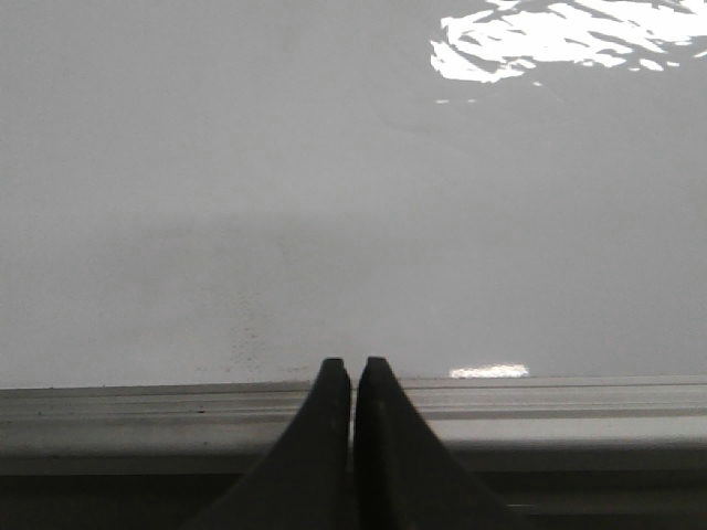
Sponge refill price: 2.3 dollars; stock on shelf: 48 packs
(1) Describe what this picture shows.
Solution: A plain pale grey surface with bright reflections near the top right fills most of the view, with a grey horizontal edge below it and two dark gripper fingers at the bottom centre.
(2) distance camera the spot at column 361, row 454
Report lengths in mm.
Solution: 98
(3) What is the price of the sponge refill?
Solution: The sponge refill costs 2.3 dollars.
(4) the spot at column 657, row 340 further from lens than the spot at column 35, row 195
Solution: Nope
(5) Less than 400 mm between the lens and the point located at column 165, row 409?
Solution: Yep
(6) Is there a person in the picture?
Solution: No, nobody is visible.
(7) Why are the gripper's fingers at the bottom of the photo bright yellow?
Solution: The fingers at the bottom aren't bright yellow; they are dark, nearly black.
